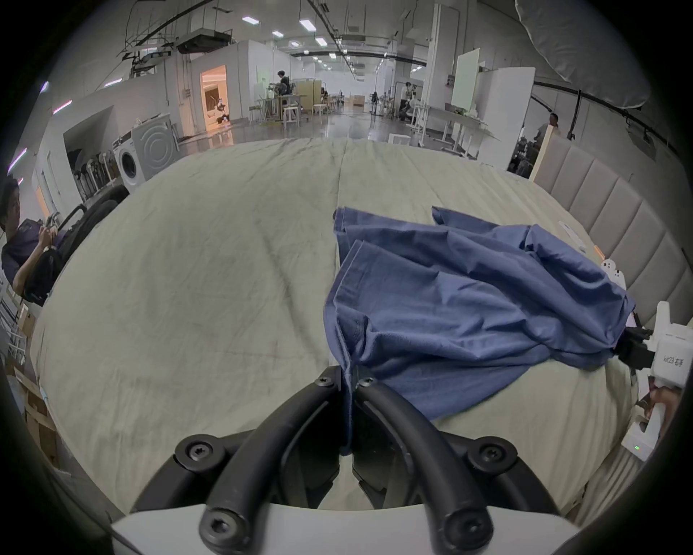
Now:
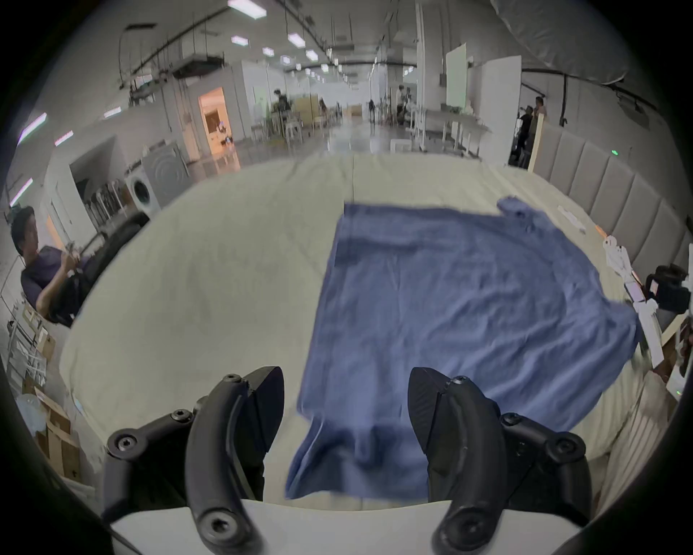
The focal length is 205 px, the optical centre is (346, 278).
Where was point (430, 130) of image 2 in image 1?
[431, 129]
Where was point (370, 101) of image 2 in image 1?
[374, 93]
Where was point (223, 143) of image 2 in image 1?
[219, 121]
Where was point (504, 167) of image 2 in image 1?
[505, 173]
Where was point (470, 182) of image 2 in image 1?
[471, 183]
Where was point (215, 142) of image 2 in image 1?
[211, 119]
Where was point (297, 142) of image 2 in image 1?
[293, 125]
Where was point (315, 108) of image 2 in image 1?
[317, 94]
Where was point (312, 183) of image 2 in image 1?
[296, 165]
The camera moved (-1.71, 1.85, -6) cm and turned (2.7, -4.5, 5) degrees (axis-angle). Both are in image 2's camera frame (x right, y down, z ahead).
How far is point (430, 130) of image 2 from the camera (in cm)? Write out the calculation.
In image 1: (431, 129)
Lens distortion: too large to triangulate
Estimated depth ≈ 409.3 cm
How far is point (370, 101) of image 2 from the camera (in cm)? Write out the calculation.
In image 1: (374, 93)
Lens distortion: too large to triangulate
Estimated depth ≈ 484.4 cm
